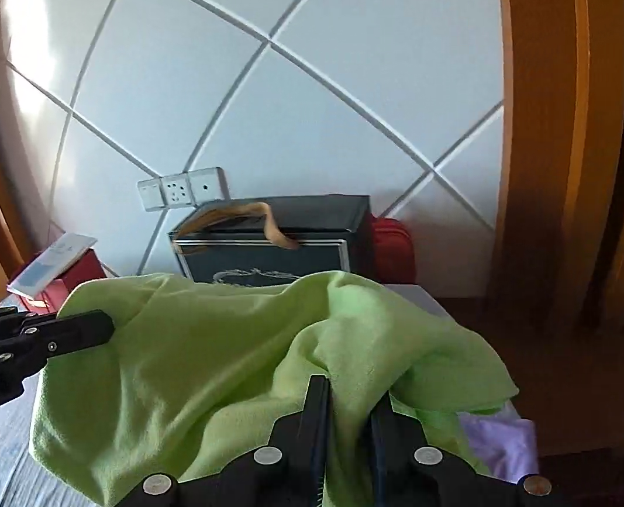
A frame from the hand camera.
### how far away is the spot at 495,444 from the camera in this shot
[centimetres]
approx. 29.9 cm

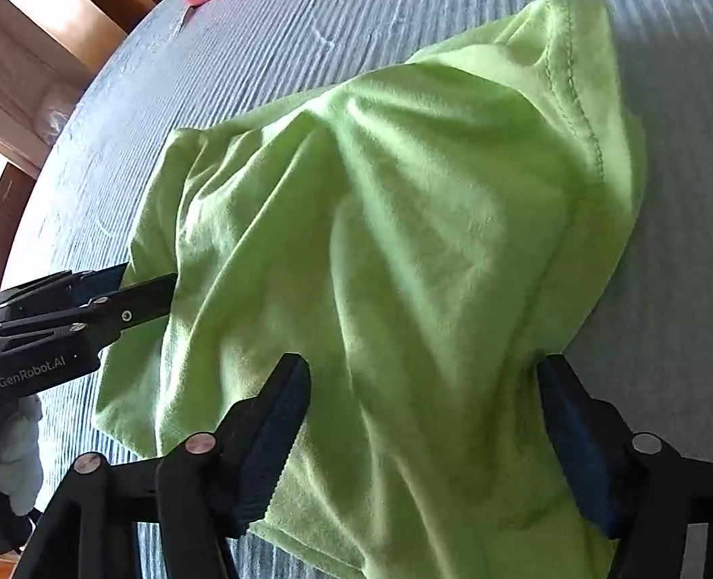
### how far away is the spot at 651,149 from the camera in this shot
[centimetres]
approx. 11.6 cm

